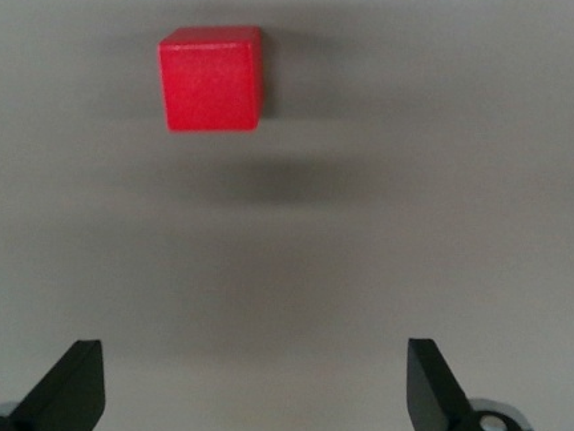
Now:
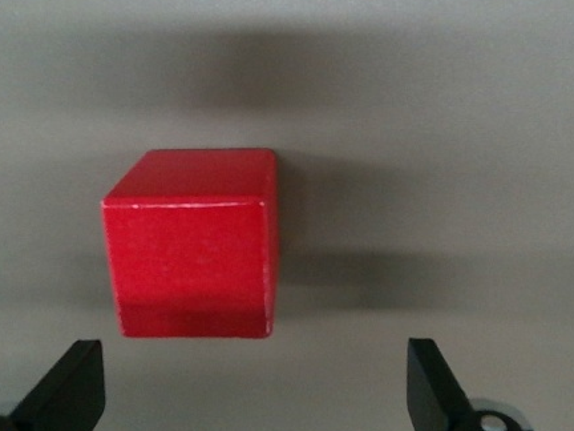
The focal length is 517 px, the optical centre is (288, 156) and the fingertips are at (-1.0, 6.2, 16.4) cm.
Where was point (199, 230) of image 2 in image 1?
[213, 62]
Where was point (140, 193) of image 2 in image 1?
[179, 41]
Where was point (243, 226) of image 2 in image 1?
[239, 60]
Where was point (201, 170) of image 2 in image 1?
[213, 34]
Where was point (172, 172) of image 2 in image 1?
[196, 35]
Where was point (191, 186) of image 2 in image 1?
[209, 38]
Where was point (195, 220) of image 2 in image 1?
[211, 56]
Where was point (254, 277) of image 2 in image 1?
[245, 91]
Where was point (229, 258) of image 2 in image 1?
[231, 79]
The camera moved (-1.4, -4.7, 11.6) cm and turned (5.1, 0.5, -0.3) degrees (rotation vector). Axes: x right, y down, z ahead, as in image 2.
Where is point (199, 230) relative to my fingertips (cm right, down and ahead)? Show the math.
In image 1: (213, 62)
Lens distortion: small
Without the rotation = (213, 62) rotated by (-5.1, -0.5, 0.3) degrees = (210, 108)
Parallax in y = 108 - 230 = -122 px
Pixels from centre = 108 - 156 = -48 px
Depth = (focal length · move down - pixels from centre · move ahead) / parallax = (517 · (-4.7) - (-48) · 11.6) / (-122) = (-2429.9 - (-556.8)) / (-122) = -1873.1 / (-122) = 15.4 cm
Right of the camera = (x - centre x) · depth / focal length = (199 - 288) · 15.4 / 517 = -2.7 cm
Down from the camera = (y - centre y) · depth / focal length = (230 - 156) · 15.4 / 517 = 2.2 cm
Offset = (right, down, depth) - fingertips = (-2.7, 2.2, 15.4) - (-1.0, 6.2, 16.4) = (-1.7, -4.0, -1.0) cm
Between the fingers? no
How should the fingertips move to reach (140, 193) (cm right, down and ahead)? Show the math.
In image 1: (179, 41)
Lens distortion: small
Without the rotation = (179, 41) rotated by (-5.1, -0.5, 0.3) degrees = (176, 88)
Parallax in y = 88 - 193 = -105 px
Pixels from centre = 88 - 156 = -68 px
Depth = (focal length · move down - pixels from centre · move ahead) / parallax = (517 · (-4.7) - (-68) · 11.6) / (-105) = (-2429.9 - (-788.8)) / (-105) = -1641.1 / (-105) = 15.6 cm
Right of the camera = (x - centre x) · depth / focal length = (140 - 288) · 15.6 / 517 = -4.5 cm
Down from the camera = (y - centre y) · depth / focal length = (193 - 156) · 15.6 / 517 = 1.1 cm
Offset = (right, down, depth) - fingertips = (-4.5, 1.1, 15.6) - (-1.0, 6.2, 16.4) = (-3.5, -5.1, -0.8) cm
Between the fingers? no
